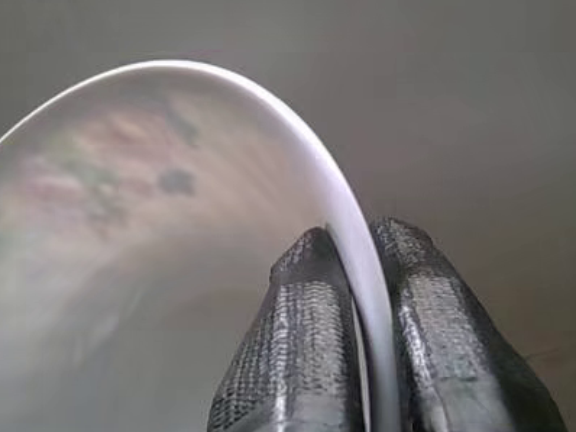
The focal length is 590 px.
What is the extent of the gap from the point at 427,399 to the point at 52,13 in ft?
0.864

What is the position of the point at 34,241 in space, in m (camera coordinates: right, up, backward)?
(-0.070, -0.007, -0.164)

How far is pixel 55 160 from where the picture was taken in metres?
0.151

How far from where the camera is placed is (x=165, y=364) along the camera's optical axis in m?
0.157

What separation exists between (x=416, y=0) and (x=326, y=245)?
213mm

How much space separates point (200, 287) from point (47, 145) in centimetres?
5.2

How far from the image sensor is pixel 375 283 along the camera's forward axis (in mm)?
74

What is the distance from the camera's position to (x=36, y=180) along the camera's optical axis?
0.510ft

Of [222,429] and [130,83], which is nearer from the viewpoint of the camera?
[222,429]

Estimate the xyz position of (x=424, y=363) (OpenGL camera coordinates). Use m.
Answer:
(0.015, -0.016, -0.063)

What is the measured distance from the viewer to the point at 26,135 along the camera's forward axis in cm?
14.8

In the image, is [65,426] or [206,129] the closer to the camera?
[206,129]

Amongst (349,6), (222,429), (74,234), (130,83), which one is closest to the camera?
(222,429)

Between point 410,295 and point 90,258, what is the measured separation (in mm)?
117

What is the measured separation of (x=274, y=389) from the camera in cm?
6.2

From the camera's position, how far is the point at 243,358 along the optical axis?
6.7cm

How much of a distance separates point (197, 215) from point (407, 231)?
7.3cm

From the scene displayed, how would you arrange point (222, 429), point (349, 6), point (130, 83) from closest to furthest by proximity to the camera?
point (222, 429)
point (130, 83)
point (349, 6)

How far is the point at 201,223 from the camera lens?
14.6 centimetres

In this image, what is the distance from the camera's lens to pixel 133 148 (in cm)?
14.2

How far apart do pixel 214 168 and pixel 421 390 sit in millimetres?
84

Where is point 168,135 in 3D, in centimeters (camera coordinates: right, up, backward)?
(-2.7, 1.8, -13.4)

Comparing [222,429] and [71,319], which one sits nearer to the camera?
[222,429]
